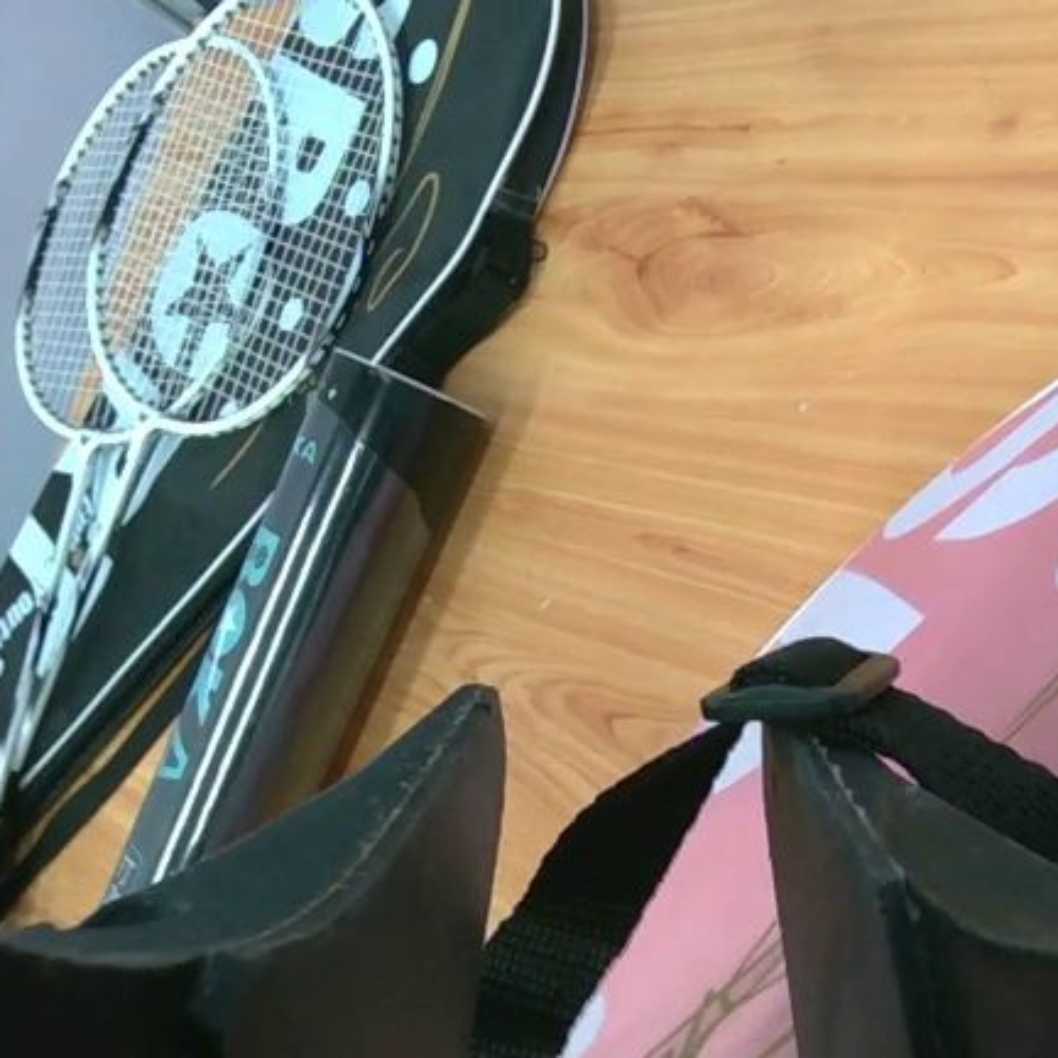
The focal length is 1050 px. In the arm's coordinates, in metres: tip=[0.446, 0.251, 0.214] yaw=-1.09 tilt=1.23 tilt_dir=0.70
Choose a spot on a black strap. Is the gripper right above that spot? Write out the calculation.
Black strap: pixel (814, 686)
Spot straight below the gripper: (996, 803)
Offset right in the picture ≈ 0.031 m, after correcting for the viewing angle (in raw pixels, the point is left of the landing spot)
Offset up in the picture ≈ 0.001 m
Picture right, in the arm's axes = (cos(yaw), sin(yaw)) = (cos(-1.09), sin(-1.09)) = (0.462, -0.887)
Picture up, in the arm's axes = (-sin(yaw), cos(yaw)) = (0.887, 0.462)
Move = offset right * picture right + offset up * picture up = 0.031 * (0.462, -0.887) + 0.001 * (0.887, 0.462) = (0.015, -0.027) m
Target = tip + move = (0.446, 0.251) + (0.015, -0.027) = (0.461, 0.224) m
Length of the move = sqrt(0.015^2 + (-0.027)^2) = 0.031 m
Lined up (within 0.02 m)? 0.031 >= 0.02, so no
